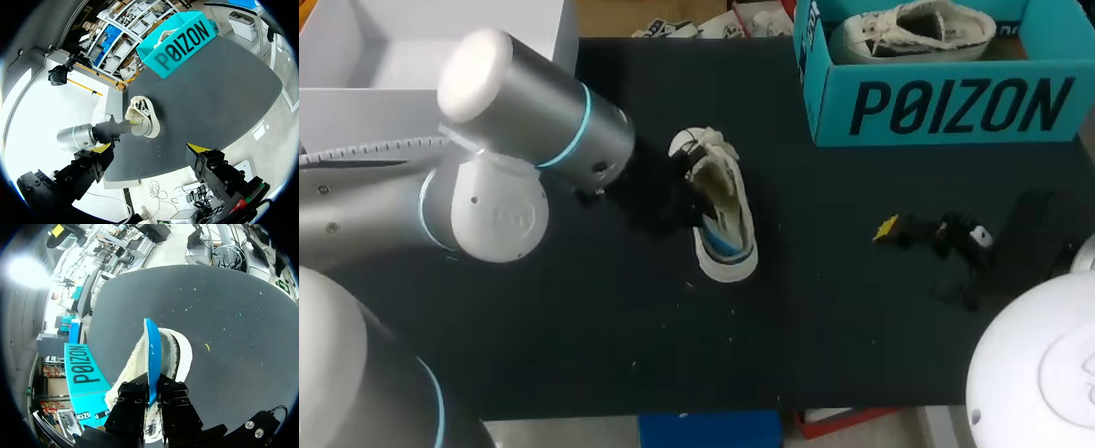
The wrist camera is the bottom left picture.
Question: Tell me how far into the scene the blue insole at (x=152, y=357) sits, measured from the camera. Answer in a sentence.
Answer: The estimated depth of the blue insole at (x=152, y=357) from the camera is 9.3 cm.

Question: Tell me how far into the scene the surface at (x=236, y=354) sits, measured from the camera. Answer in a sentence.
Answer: The estimated depth of the surface at (x=236, y=354) from the camera is 10.1 cm.

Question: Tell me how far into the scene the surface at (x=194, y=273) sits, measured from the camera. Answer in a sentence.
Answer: The estimated depth of the surface at (x=194, y=273) from the camera is 14.8 cm.

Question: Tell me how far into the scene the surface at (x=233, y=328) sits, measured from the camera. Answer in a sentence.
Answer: The estimated depth of the surface at (x=233, y=328) from the camera is 10.7 cm.

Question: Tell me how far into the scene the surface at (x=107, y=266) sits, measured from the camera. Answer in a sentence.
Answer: The estimated depth of the surface at (x=107, y=266) from the camera is 206.0 cm.

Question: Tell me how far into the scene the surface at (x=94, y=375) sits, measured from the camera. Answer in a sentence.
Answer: The estimated depth of the surface at (x=94, y=375) from the camera is 31.2 cm.

